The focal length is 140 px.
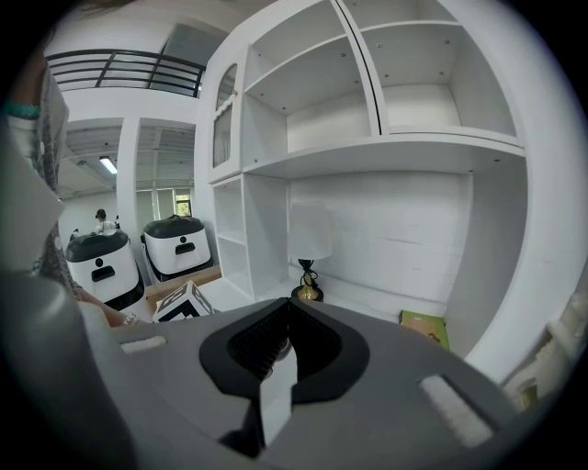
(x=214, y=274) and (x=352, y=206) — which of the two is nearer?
(x=352, y=206)

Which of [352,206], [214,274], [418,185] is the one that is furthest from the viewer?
[214,274]

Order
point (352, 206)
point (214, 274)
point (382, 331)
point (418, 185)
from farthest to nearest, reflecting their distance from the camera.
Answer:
point (214, 274)
point (352, 206)
point (418, 185)
point (382, 331)

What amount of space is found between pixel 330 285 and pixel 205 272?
888 millimetres

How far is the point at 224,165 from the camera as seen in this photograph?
475 mm

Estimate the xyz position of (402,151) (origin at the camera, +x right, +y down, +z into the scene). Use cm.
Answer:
(21.4, -15.6, 20.8)

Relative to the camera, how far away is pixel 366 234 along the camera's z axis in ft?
1.541

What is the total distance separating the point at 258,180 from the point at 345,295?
569mm

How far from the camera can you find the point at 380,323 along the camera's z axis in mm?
60

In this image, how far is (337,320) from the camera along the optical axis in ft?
0.222

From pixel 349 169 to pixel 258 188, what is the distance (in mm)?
324

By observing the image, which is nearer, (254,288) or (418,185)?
(418,185)

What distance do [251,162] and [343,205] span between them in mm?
371

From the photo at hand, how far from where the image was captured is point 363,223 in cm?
46.9

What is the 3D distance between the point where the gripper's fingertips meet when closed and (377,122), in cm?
30.3

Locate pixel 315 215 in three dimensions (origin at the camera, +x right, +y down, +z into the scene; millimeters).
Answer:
(67, -47, 412)

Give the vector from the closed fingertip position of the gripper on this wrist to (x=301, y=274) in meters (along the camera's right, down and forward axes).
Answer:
(0.049, 0.162, 0.553)

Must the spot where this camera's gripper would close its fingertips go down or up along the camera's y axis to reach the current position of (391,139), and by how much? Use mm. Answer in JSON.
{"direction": "up", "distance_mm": 206}

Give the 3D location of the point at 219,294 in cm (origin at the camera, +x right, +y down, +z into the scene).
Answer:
(-34.4, 29.5, 57.1)

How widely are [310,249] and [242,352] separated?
14.58 inches

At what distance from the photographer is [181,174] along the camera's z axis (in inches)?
114.98

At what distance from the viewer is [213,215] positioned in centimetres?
62.4

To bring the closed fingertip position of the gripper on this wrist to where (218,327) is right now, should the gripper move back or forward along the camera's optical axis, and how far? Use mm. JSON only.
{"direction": "back", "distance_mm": 50}

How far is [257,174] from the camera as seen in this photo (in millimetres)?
482

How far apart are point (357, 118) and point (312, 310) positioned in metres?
0.581

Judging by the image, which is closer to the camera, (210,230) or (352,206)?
(352,206)

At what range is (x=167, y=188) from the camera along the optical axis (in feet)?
10.085
